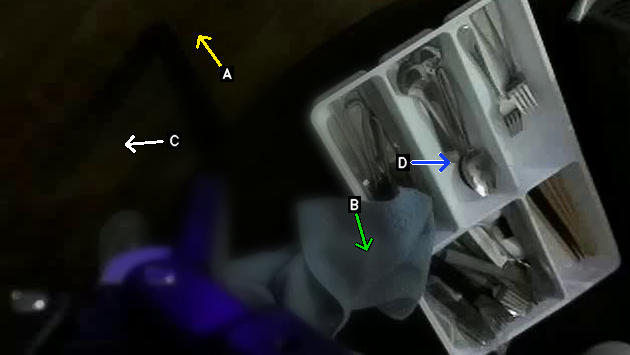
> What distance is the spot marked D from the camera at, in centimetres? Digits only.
88
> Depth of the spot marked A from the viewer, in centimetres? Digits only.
134
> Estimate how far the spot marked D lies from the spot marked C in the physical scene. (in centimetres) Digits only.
72
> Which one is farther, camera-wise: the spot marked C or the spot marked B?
spot marked C
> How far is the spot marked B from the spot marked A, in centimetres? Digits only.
64
